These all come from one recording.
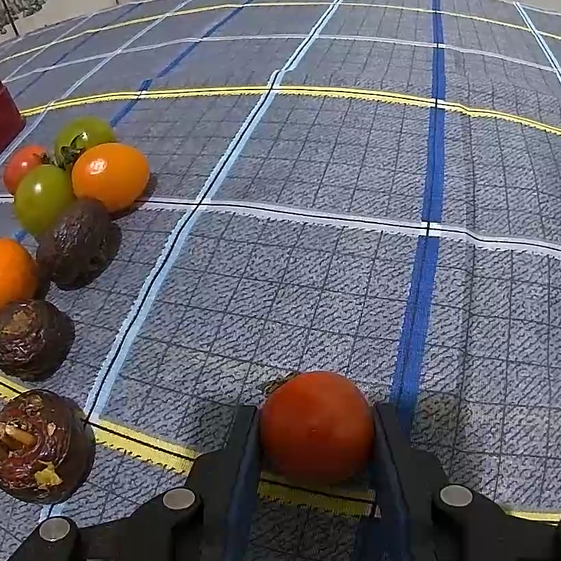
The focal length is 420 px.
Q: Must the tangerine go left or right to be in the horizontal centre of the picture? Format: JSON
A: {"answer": "right"}
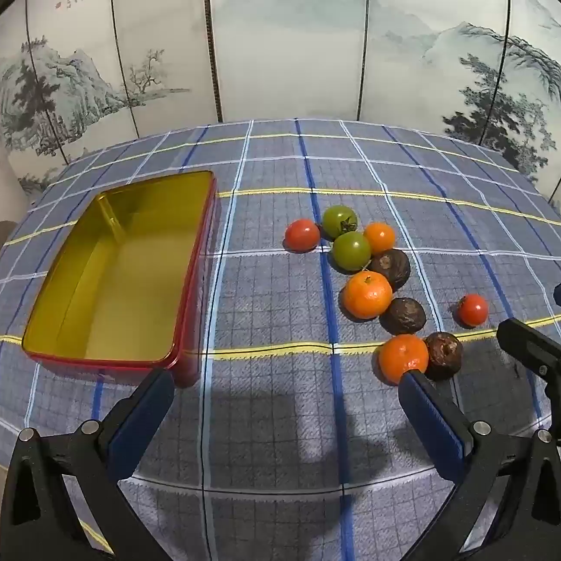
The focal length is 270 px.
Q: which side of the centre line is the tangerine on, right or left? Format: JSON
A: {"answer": "right"}
